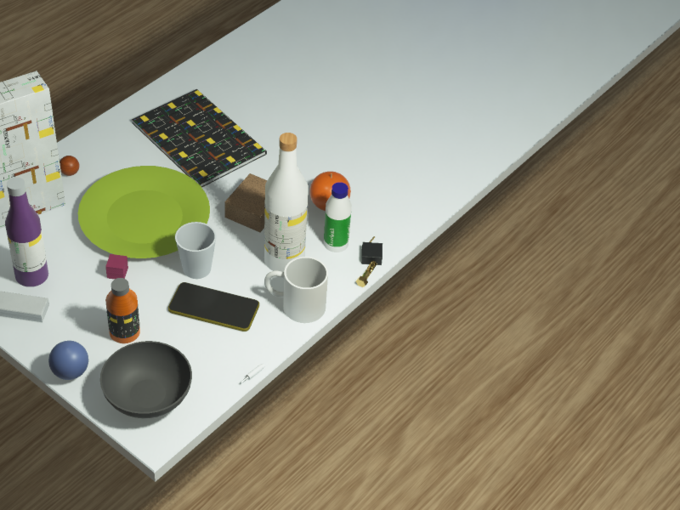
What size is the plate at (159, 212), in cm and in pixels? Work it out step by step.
True size ≈ 24.6 cm
Endpoints: (78, 212), (209, 212)
Size in pixels = 209 - 78 = 131 px
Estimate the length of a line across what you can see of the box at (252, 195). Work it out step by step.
True size ≈ 10.1 cm
Endpoints: (240, 224), (260, 178)
Size in pixels = sqrt((260 - 240)^2 + (224 - 178)^2) = 50 px
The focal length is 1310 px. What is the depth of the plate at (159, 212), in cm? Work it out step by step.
Distance from the camera = focal length * true size / size in pixels = 1310 * 24.6 / 131 = 246.0 cm
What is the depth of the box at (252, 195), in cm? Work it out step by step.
Distance from the camera = focal length * true size / size in pixels = 1310 * 10.1 / 50 = 264.6 cm
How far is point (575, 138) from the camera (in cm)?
362.5
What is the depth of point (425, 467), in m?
2.857
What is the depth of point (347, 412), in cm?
294.6
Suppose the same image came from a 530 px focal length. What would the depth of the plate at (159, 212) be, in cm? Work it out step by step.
Distance from the camera = focal length * true size / size in pixels = 530 * 24.6 / 131 = 99.5 cm
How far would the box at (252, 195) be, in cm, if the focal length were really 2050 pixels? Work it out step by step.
Distance from the camera = focal length * true size / size in pixels = 2050 * 10.1 / 50 = 414.1 cm
